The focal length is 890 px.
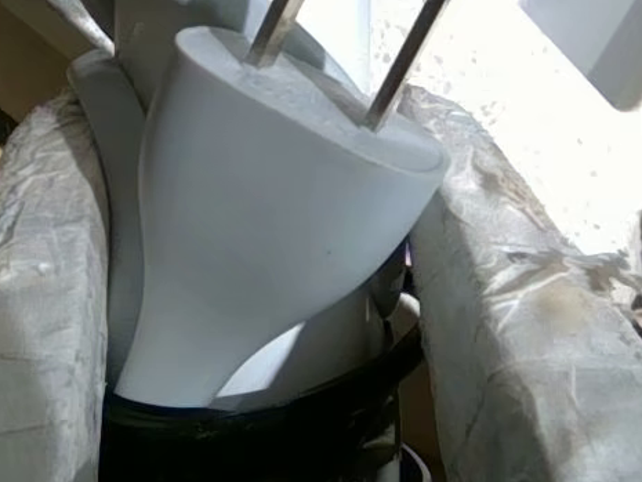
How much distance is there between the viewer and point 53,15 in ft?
0.879

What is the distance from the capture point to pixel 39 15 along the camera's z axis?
10.66 inches

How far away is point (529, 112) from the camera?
1.243ft

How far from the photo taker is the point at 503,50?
0.370m
